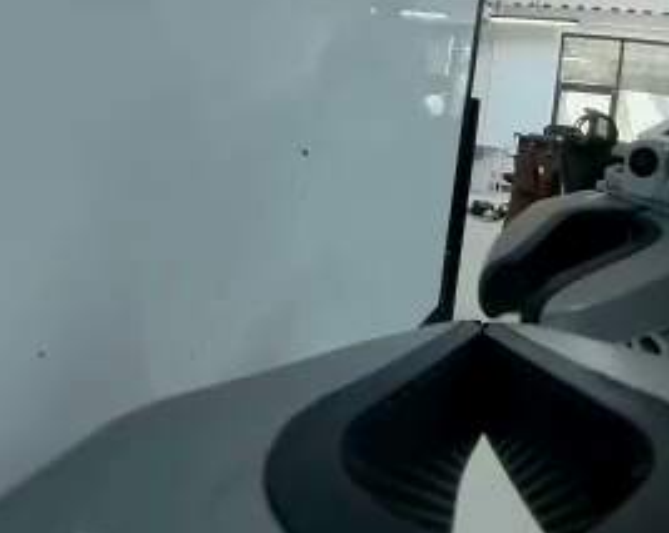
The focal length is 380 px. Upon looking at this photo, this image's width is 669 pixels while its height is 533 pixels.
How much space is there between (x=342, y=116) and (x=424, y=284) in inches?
11.29

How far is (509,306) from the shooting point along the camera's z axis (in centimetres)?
15.4

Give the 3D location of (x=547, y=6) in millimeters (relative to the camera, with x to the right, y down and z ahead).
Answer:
(2474, -3144, 3349)

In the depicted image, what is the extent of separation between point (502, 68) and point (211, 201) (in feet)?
16.51

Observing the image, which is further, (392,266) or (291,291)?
(392,266)

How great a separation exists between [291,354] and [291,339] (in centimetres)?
1.3

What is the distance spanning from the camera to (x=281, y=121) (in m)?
0.22

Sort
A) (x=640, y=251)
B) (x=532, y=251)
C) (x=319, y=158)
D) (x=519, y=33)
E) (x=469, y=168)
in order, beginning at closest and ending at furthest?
(x=640, y=251) < (x=532, y=251) < (x=319, y=158) < (x=469, y=168) < (x=519, y=33)

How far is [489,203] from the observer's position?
3387mm

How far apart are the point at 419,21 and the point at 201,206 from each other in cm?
25.9

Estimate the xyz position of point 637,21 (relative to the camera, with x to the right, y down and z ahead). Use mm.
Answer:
(3485, -2780, 2815)

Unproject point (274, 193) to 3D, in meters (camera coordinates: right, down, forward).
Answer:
(-0.038, -0.043, 0.240)

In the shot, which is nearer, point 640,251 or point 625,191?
point 640,251

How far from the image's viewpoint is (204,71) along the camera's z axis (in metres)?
0.17

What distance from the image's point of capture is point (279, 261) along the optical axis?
26.3 centimetres

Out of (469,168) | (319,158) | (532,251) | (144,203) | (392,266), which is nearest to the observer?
(532,251)

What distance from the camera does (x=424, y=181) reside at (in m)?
0.41

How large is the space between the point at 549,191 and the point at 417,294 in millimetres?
1551

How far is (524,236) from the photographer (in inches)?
6.07

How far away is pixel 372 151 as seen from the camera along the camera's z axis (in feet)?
1.02

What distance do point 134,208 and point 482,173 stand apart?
4077 millimetres

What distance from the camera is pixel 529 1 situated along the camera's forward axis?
11.167 feet

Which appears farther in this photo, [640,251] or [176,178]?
[176,178]
